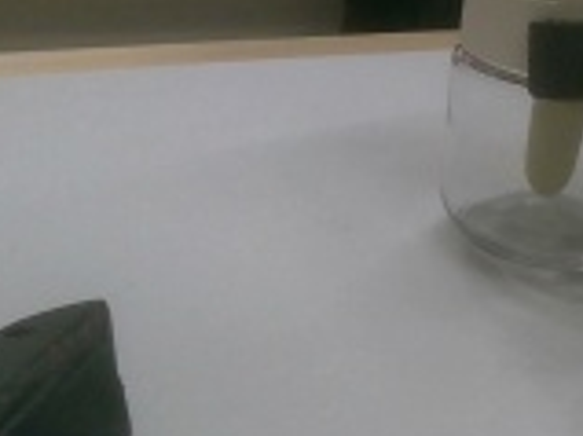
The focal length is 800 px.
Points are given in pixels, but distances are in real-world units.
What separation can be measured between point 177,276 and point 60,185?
0.08m

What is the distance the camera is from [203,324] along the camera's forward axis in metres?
0.25

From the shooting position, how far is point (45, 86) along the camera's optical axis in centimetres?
41.1

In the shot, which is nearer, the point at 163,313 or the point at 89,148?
the point at 163,313

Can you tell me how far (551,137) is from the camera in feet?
0.83

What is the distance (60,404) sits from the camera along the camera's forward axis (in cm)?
8.0

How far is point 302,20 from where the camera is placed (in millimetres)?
1869

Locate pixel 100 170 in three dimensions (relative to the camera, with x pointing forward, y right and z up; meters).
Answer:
(0.334, -0.075, 0.018)

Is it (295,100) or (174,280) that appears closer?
(174,280)

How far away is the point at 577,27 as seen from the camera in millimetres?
229

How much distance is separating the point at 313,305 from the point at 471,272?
6.7cm

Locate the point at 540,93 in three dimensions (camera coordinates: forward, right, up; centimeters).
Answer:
(23.6, 7.6, 3.8)

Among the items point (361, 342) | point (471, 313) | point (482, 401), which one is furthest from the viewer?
point (471, 313)

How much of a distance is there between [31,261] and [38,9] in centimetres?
137.0

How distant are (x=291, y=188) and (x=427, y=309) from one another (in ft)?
0.31

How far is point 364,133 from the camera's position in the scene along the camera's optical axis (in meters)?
0.40

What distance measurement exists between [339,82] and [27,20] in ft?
3.94

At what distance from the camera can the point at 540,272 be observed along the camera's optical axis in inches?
11.16

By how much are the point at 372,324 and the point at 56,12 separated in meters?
1.43

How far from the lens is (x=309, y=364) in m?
0.23

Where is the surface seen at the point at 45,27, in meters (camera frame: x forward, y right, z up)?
(1.557, -0.443, 0.346)

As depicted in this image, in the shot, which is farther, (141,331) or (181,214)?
(181,214)

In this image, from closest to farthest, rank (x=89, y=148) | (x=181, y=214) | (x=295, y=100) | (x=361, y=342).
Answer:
(x=361, y=342) → (x=181, y=214) → (x=89, y=148) → (x=295, y=100)
